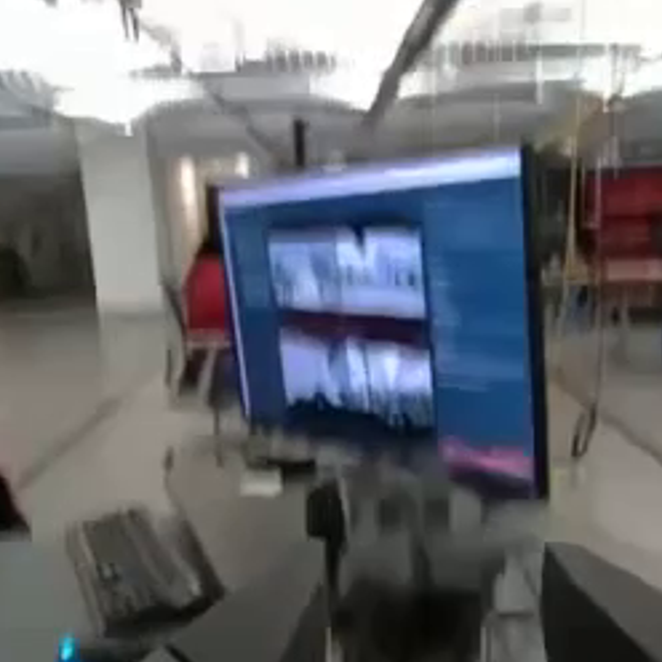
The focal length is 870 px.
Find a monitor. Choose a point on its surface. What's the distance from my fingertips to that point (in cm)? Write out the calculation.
Where the fingertips would meet: at (437, 574), depth: about 10.9 cm
Monitor: at (385, 308), depth: about 120.0 cm
Forward = object depth - fingertip depth = 120.0 - 10.9 = 109.1 cm
Right of the fingertips: about 3.4 cm
Down from the fingertips: about -18.2 cm
Total distance = sqrt(forward^2 + right^2 + down^2) = sqrt(109.1^2 + 3.4^2 + (-18.2)^2) = 110.7 cm
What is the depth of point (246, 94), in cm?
559.6
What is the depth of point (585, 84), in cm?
570.3
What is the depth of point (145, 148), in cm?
563.7
